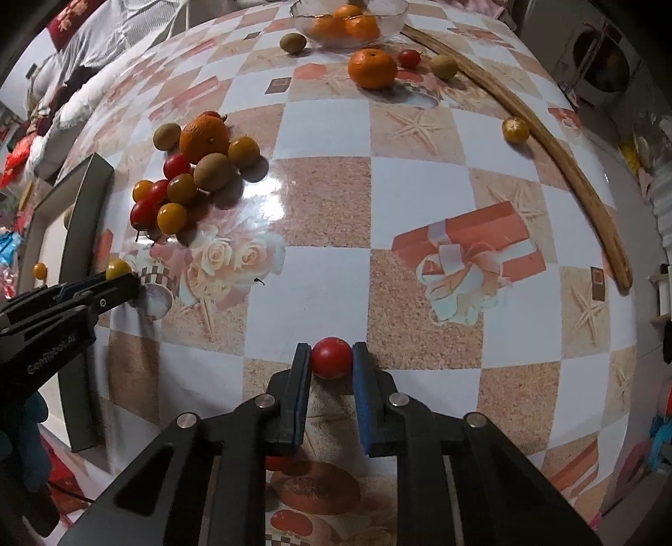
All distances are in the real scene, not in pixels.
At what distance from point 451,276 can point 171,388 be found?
0.605ft

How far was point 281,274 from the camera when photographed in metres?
0.14

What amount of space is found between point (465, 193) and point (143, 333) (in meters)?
0.23

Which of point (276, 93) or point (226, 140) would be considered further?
point (276, 93)

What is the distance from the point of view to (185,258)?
5.96 inches

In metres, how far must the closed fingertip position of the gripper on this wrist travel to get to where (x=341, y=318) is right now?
0.02

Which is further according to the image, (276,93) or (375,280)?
(276,93)

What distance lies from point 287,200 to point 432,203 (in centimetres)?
8.8

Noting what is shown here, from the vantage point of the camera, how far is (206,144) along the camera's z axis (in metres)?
0.14

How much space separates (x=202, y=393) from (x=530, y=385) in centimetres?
19.9

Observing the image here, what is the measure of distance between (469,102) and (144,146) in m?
0.31

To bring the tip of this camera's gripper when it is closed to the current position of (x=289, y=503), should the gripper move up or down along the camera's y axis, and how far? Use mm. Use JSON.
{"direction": "down", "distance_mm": 95}

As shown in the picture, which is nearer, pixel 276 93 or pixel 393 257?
pixel 393 257

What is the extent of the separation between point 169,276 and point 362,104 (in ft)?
0.62

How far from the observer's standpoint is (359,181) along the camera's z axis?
14.7cm

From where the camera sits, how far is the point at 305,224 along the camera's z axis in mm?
145

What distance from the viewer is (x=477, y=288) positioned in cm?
12.8

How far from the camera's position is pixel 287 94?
0.562 feet

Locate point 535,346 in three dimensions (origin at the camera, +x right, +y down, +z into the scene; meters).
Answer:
(0.124, 0.036, 0.117)

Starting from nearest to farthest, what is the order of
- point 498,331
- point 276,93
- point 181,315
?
point 498,331, point 181,315, point 276,93

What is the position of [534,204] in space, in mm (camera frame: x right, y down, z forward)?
(143, -57, 132)

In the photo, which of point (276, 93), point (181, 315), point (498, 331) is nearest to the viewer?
point (498, 331)

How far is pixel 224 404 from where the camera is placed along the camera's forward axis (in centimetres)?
13.1

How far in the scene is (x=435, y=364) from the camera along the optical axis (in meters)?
0.12

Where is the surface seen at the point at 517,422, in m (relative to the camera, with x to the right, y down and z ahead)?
(0.114, 0.082, 0.109)

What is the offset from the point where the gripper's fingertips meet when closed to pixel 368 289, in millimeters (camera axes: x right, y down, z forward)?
(19, -35, 5)

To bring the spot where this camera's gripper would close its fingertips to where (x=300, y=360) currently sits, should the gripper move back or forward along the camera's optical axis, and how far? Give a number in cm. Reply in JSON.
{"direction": "back", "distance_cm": 2.8}
